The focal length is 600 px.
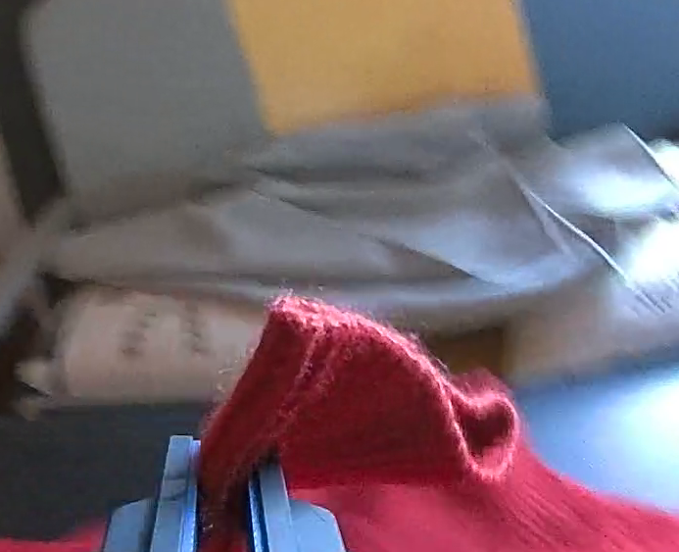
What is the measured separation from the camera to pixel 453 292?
0.59m

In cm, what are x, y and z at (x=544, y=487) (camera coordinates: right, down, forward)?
(10.9, 10.5, 28.4)

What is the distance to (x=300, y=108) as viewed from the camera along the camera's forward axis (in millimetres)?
791

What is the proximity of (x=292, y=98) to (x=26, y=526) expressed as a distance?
620 millimetres

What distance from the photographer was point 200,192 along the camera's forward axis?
32.38 inches

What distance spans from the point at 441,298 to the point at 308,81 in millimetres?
364

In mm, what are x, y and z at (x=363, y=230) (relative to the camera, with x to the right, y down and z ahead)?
(28, -49, 667)

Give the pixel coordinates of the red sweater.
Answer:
[345, 391]

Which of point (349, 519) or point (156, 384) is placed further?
point (156, 384)

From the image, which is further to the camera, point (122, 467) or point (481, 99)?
point (481, 99)

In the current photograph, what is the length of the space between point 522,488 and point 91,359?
513mm

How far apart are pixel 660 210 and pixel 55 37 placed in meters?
0.88

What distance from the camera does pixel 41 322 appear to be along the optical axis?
769 millimetres

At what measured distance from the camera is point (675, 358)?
1.119 feet

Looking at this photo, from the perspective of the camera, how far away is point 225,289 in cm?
67.9

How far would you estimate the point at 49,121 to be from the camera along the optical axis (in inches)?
34.54

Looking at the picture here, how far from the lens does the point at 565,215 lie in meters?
0.59

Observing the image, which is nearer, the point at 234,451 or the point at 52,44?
the point at 234,451
